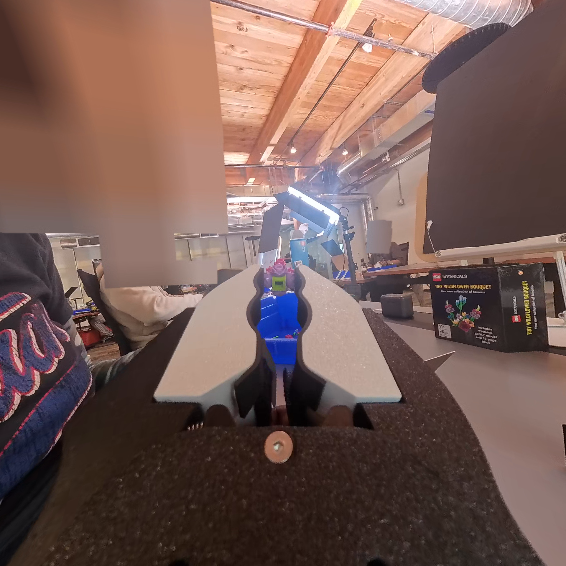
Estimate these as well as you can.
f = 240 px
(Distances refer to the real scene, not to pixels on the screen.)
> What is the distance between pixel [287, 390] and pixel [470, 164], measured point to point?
The segment joining pixel [287, 390] and pixel [470, 164] has a length of 58.2 centimeters.
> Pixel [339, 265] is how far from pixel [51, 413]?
Measured in 3D, the distance from pixel [51, 413] to pixel [339, 265] is 317.2 centimeters.
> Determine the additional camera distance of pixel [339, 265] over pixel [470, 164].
Depth-wise, pixel [339, 265] exceeds pixel [470, 164] by 271.3 centimeters.
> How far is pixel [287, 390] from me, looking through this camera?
The distance between the lens and pixel [287, 390] is 31.9 centimeters.
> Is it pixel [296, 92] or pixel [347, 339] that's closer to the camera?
Of pixel [296, 92] and pixel [347, 339], the one in front from the camera's view is pixel [347, 339].
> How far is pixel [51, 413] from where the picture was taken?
The depth of pixel [51, 413] is 21.5 centimeters.
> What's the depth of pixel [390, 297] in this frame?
The estimated depth of pixel [390, 297] from the camera is 65.6 centimeters.
